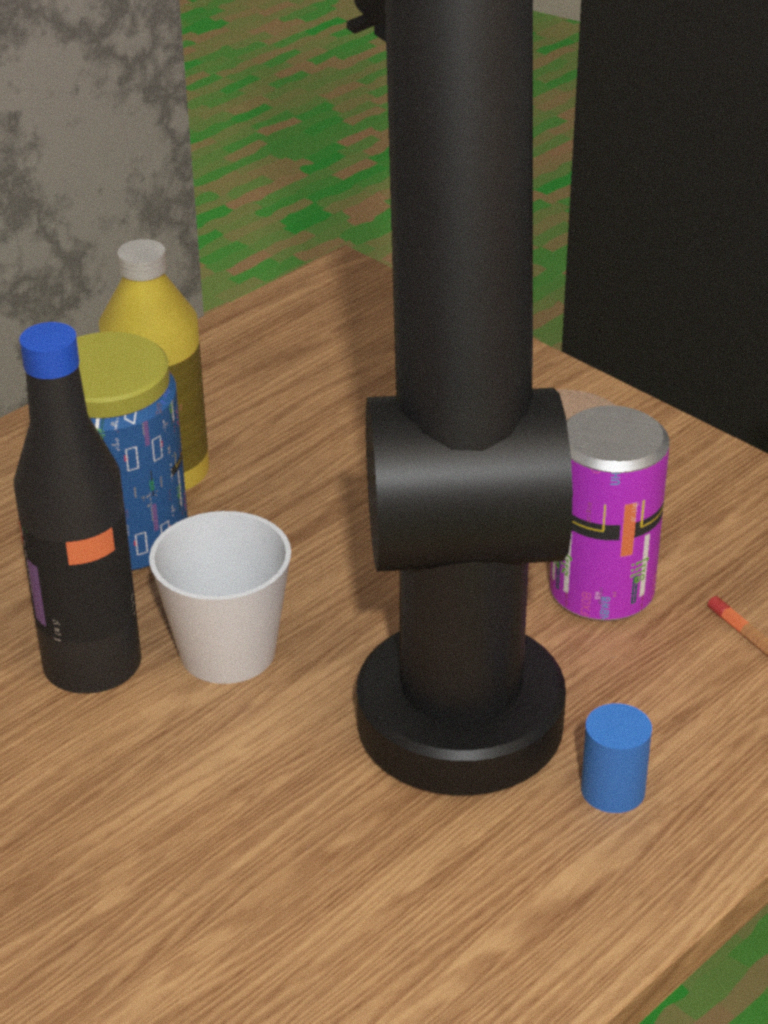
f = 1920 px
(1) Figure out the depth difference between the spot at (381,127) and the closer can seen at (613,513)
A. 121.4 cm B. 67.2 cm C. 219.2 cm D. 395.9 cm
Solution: C
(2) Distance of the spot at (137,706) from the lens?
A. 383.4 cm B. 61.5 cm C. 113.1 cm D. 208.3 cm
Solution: C
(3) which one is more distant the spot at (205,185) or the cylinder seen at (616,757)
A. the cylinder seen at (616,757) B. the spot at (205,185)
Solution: B
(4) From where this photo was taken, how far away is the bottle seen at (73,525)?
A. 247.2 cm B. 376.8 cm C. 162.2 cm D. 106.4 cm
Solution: D
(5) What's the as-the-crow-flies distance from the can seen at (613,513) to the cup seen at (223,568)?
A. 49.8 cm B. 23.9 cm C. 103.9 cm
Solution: B
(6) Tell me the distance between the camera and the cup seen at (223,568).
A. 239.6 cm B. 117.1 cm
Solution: B
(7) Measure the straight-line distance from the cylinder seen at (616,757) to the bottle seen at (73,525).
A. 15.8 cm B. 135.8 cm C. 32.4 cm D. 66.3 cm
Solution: C
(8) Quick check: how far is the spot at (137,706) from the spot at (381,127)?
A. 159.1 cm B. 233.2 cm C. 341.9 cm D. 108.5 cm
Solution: B
